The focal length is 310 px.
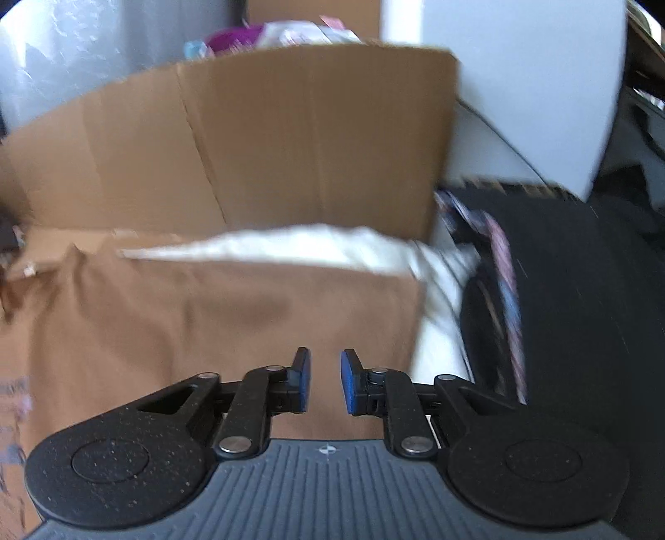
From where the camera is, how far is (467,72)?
0.711ft

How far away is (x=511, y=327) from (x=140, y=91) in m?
0.403

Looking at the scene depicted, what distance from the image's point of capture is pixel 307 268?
0.277 metres

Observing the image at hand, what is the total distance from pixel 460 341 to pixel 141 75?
1.373 ft

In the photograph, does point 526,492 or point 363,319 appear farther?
point 363,319

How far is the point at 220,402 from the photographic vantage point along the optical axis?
8.4cm

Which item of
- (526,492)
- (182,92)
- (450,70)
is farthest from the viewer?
(182,92)

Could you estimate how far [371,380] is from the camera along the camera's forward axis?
0.101 m

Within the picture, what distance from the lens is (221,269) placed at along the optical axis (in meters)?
0.288

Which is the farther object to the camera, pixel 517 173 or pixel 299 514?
pixel 517 173

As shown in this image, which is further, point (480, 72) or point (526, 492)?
point (480, 72)

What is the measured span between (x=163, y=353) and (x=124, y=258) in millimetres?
157

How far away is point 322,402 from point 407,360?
0.228 feet

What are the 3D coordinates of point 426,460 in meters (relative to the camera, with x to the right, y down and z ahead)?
(0.020, 0.037, 0.054)

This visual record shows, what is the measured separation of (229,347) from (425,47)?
0.282 m

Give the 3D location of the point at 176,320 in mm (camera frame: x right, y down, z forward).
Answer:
(-136, 35, 249)

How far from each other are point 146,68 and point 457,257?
1.605 ft

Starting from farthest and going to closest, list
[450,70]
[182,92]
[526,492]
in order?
[182,92]
[450,70]
[526,492]

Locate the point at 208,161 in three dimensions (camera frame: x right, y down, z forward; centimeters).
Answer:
(-12.9, -12.8, 29.6)

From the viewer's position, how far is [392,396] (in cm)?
8.1

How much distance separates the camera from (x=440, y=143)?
9.54 inches

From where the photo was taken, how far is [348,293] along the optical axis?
0.257 m

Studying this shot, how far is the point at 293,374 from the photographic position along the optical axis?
0.102 metres
